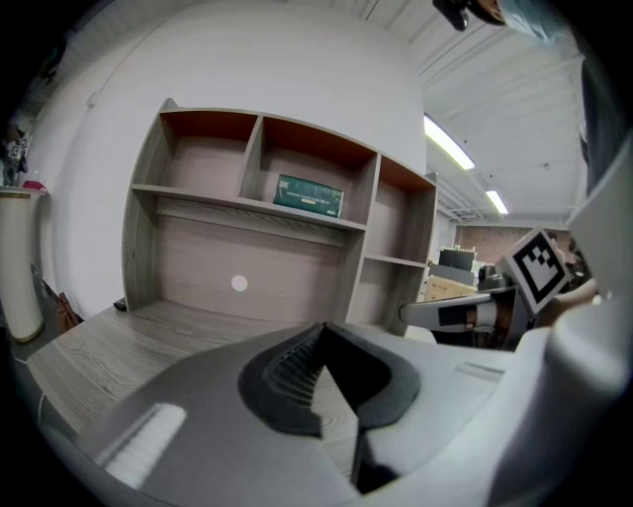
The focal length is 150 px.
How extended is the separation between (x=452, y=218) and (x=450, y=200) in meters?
1.01

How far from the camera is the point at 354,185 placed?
44.8 cm

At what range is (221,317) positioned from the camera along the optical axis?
386 millimetres

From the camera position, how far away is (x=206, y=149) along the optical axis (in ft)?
1.11

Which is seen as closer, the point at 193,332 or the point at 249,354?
the point at 249,354

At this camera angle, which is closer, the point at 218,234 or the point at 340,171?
the point at 218,234

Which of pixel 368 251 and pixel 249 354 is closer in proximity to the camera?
pixel 249 354

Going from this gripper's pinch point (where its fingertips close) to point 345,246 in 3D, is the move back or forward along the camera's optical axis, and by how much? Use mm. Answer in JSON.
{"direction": "forward", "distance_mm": 338}

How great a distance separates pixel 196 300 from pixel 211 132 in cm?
51.6

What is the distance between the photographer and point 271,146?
388 millimetres

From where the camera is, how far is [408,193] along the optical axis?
515 mm

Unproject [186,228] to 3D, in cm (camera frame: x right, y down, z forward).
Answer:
(-38.5, -6.9, 35.1)

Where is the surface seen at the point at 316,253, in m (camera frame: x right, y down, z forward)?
(-0.005, 0.004, 0.459)

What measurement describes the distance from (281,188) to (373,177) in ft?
0.76

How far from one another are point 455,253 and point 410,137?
234.0cm

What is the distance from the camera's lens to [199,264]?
374mm

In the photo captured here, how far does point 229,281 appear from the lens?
404 mm

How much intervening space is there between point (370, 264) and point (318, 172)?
1.176 feet

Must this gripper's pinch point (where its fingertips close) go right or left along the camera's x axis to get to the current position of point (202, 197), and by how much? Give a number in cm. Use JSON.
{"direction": "left", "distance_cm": 25.7}

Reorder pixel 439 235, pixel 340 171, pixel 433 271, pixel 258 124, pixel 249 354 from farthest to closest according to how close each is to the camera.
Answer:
pixel 439 235, pixel 433 271, pixel 340 171, pixel 258 124, pixel 249 354

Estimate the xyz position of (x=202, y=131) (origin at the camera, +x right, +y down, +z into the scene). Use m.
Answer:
(-0.338, -0.353, 0.297)

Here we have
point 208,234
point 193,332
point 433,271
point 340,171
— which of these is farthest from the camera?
point 433,271

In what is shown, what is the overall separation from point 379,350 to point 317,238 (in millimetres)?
393

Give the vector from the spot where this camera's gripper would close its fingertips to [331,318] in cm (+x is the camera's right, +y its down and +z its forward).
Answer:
(3.8, 16.6, 35.2)

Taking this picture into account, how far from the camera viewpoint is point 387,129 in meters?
0.47

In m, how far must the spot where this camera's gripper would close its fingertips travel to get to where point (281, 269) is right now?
0.35

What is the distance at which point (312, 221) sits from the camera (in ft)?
1.23
